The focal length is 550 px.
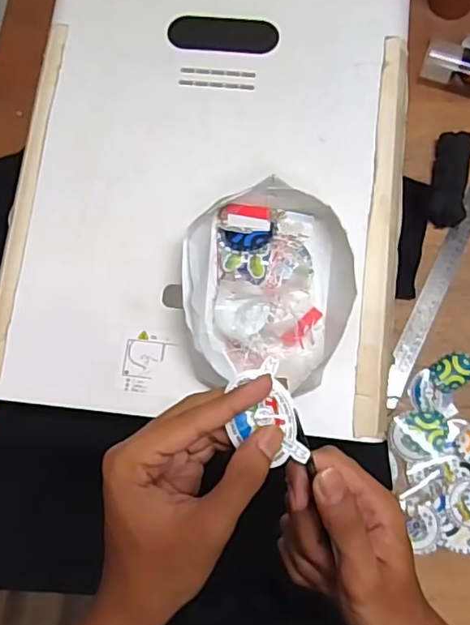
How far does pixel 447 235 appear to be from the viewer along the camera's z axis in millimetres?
735

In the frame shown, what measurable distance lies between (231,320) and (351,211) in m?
0.169

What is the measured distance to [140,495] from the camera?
294 mm

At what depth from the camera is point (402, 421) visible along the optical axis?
0.680m

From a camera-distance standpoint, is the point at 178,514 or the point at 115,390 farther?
the point at 115,390

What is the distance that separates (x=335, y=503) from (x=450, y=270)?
0.493m

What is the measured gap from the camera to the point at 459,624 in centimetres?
62.4

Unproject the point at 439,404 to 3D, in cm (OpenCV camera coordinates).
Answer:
(25.0, 11.3, 68.1)

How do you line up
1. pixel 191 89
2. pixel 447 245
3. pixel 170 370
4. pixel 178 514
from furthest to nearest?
pixel 447 245 > pixel 191 89 > pixel 170 370 > pixel 178 514

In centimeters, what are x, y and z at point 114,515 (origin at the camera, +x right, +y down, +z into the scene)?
(-6.4, 10.8, 29.5)

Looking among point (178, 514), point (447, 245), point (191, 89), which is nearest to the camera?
point (178, 514)

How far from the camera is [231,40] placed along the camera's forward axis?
0.615 meters

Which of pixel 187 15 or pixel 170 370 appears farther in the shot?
pixel 187 15

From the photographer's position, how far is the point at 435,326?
0.704 meters

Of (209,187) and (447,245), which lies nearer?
(209,187)

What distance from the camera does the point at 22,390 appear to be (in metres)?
0.548

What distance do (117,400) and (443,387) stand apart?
0.398 metres

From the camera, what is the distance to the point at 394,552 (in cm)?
32.0

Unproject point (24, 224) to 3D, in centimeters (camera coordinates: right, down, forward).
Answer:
(-22.2, -9.3, 58.3)

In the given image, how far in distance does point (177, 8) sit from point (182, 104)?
0.393 ft

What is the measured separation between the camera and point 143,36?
617mm

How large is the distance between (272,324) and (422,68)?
1.584 feet

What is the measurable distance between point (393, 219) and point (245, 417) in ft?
1.114
